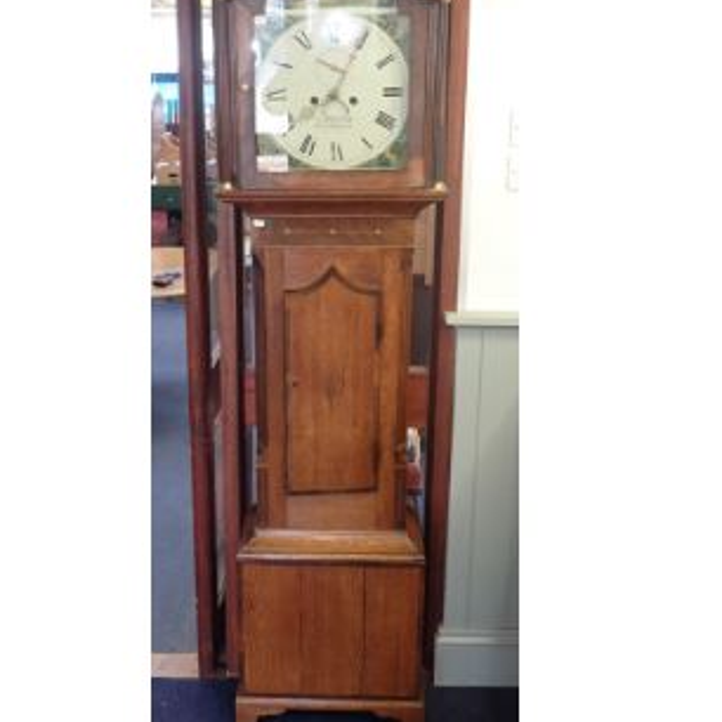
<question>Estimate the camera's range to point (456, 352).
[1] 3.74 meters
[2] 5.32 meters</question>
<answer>[1]</answer>
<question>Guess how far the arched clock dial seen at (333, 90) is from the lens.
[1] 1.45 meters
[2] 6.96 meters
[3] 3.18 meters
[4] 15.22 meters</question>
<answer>[3]</answer>
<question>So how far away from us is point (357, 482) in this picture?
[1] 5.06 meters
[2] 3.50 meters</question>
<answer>[2]</answer>
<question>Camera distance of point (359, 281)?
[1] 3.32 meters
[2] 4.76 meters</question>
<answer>[1]</answer>
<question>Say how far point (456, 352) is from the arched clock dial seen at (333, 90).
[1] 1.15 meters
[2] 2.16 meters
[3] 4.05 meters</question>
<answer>[1]</answer>
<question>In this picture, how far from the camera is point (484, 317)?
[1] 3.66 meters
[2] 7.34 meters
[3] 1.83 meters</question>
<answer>[1]</answer>
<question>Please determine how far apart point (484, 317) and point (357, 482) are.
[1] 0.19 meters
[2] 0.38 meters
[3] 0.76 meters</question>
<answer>[3]</answer>
